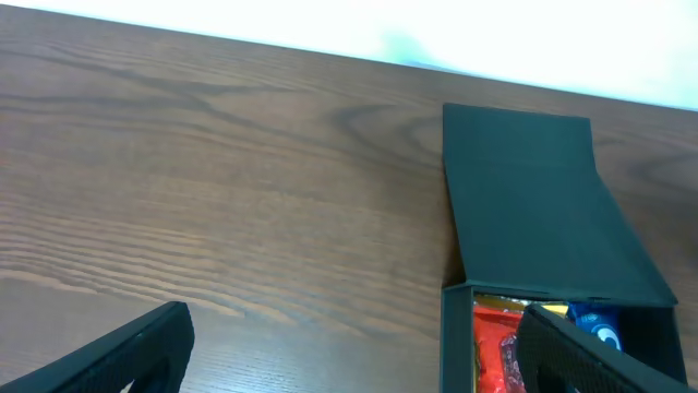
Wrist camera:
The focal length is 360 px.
Prompt: Could you tell me how far apart the surface at (32,265) and the lid at (534,207) really are in cm? Use a full sentence.
Response: Between the surface at (32,265) and the lid at (534,207), the distance is 56.5 cm.

Prompt: Check which of the surface at (600,68) and the lid at (534,207) is farther from the camera. Use a full sentence.
Response: Between the surface at (600,68) and the lid at (534,207), the more distant from the lens is the surface at (600,68).

Prompt: From where this photo was taken, how far away is the surface at (281,115) in cm? Use a full sentence.
Response: The surface at (281,115) has a depth from the camera of 45.9 cm.

Prompt: Check which of the surface at (38,37) and the surface at (485,333) is farther from the camera. Use a full sentence.
Response: Out of the surface at (38,37) and the surface at (485,333), the one further from the camera is the surface at (38,37).

Prompt: Tell me the distance from the viewpoint to the surface at (32,265). In cm, please. Use a full sentence.
Response: The distance from the camera to the surface at (32,265) is 38.7 cm.

Prompt: Less than 20 cm between the lens and the surface at (658,42)? Yes or no?
Response: no

Prompt: Does the surface at (611,25) fall at a range of less than 30 cm from the camera? Yes or no?
Response: no

Prompt: What is the distance between the surface at (600,68) and the surface at (611,25), measured point to point in cm? Use a full sentence.
Response: The actual distance between the surface at (600,68) and the surface at (611,25) is close to 6.9 cm.

